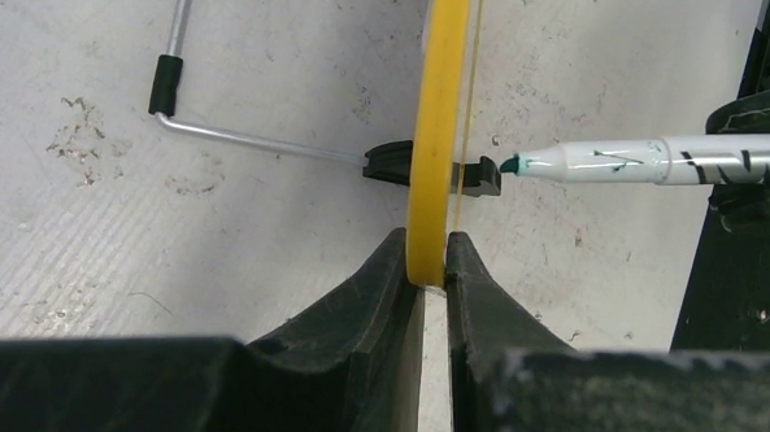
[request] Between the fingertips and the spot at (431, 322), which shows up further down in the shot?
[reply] the spot at (431, 322)
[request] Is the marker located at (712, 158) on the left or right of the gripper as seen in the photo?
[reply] right
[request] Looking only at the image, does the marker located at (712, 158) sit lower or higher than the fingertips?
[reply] higher
